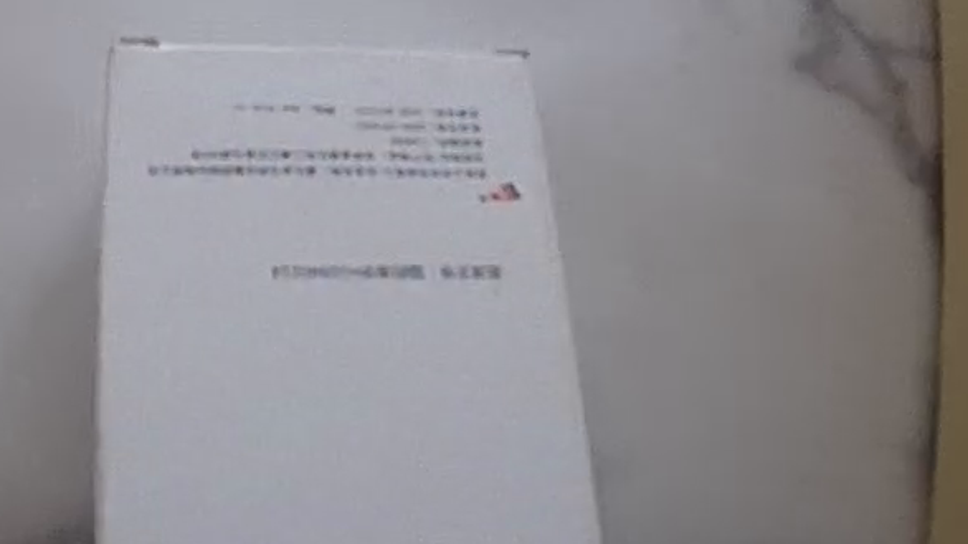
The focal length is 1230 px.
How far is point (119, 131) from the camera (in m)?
0.155
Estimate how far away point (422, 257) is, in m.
0.154
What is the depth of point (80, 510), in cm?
18.2
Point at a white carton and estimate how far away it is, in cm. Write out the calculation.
Position in the image: (347, 477)
Endpoints: (97, 492), (594, 480)
Apparent size = √((594 - 97)² + (492 - 480)²) = 497 px
Physical size ≈ 5.8 cm
Distance = focal length × physical size / apparent size = 1230 × 5.8 / 497 = 14.4 cm
